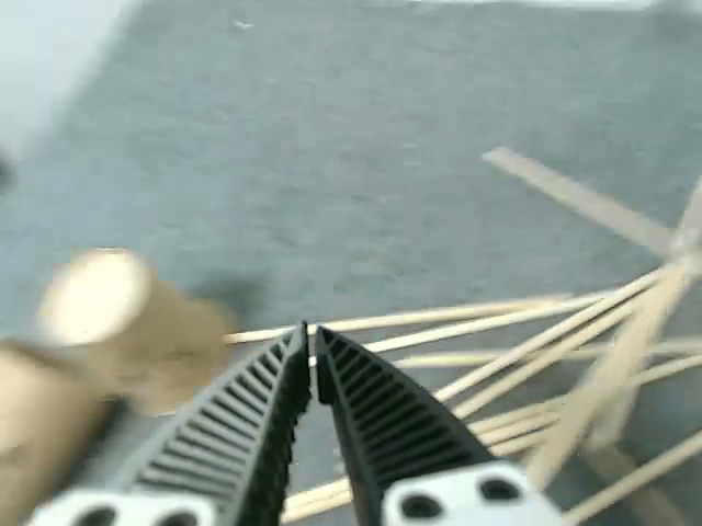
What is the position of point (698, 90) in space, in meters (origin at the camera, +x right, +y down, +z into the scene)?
(0.226, -0.106, 0.314)

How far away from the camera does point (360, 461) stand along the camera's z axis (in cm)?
8.3

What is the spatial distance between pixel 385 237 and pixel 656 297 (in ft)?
0.460

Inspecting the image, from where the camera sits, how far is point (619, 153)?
0.303 m

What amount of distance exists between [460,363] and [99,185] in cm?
28.8

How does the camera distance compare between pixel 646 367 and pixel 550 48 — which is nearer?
pixel 646 367

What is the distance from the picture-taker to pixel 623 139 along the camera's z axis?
308 millimetres

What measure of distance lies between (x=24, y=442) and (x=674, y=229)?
0.362 meters

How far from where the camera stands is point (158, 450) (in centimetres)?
8.5

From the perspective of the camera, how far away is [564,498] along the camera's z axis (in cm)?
22.0

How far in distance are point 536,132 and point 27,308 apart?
36.3 cm

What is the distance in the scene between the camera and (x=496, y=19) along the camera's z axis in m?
0.360

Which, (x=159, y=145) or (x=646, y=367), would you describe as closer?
(x=646, y=367)

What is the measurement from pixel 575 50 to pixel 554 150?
8.5cm

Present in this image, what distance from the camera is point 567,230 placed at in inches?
10.81

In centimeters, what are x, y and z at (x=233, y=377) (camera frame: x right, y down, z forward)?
(-2.3, 2.5, 10.4)

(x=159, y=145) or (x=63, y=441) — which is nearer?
(x=63, y=441)

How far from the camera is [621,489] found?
8.52 inches

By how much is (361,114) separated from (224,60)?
0.136 meters

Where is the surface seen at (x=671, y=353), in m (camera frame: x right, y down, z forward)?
(0.155, 0.045, 0.235)

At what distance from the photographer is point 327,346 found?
0.389ft
